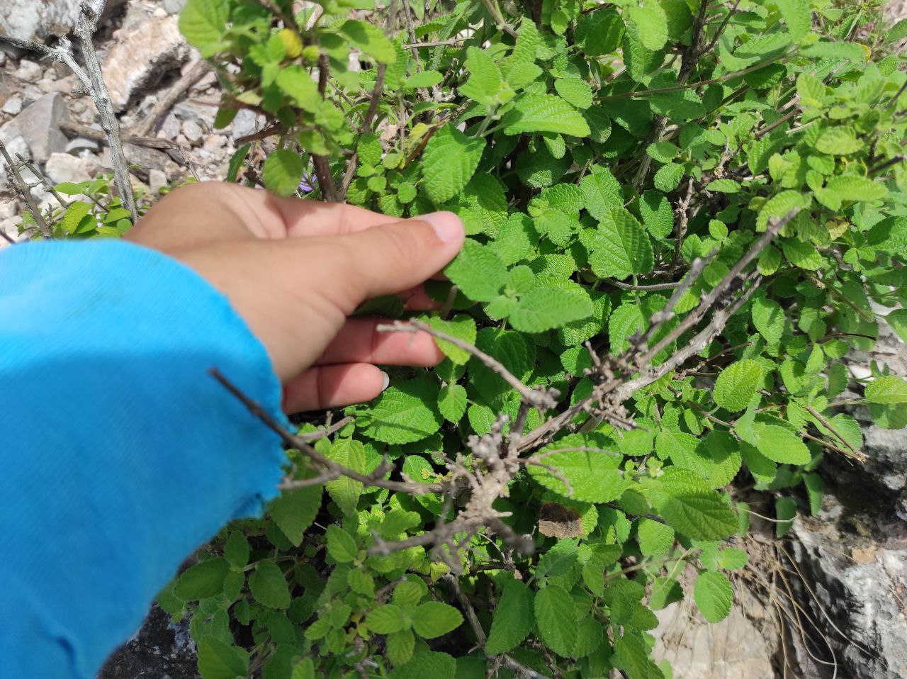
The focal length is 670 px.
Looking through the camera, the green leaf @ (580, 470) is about 13.1 inches away.
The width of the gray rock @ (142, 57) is 2.6 inches.
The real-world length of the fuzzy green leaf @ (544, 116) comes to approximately 1.6 inches.
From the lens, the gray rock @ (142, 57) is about 27.8 inches away.
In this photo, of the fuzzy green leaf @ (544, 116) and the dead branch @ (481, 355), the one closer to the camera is the dead branch.
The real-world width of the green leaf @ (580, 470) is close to 1.2 inches.
